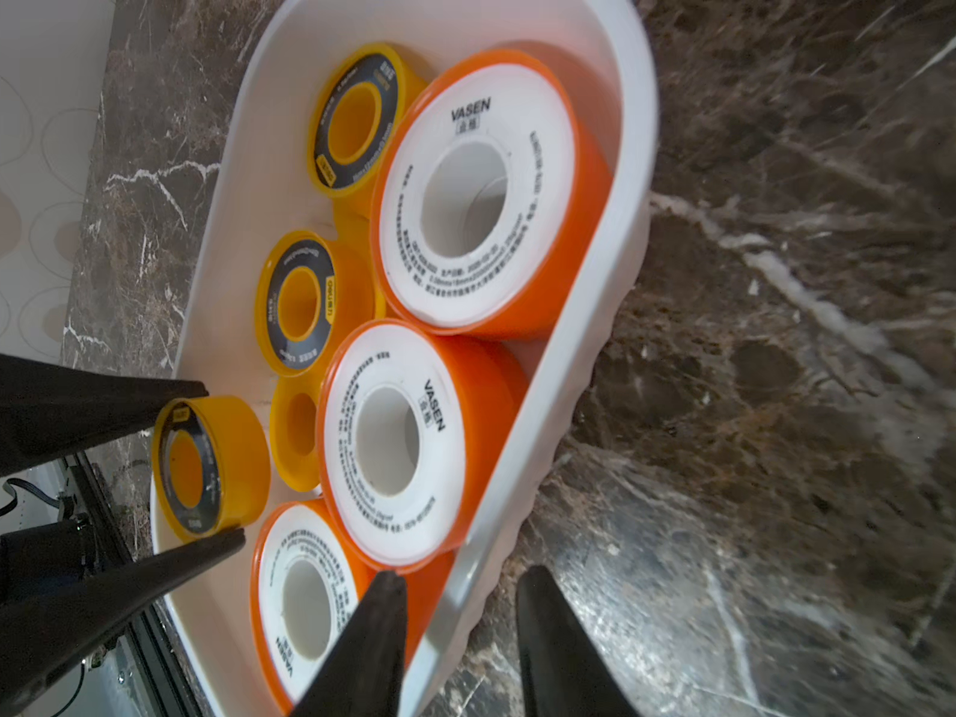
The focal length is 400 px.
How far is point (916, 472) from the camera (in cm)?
9.9
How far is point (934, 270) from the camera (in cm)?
9.8
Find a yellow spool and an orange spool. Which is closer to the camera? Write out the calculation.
Yellow spool: pixel (368, 94), depth ~ 15.1 cm
Orange spool: pixel (420, 399), depth ~ 11.8 cm
Depths: 11.8 < 15.1
Closer to the camera: orange spool
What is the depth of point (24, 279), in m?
0.529
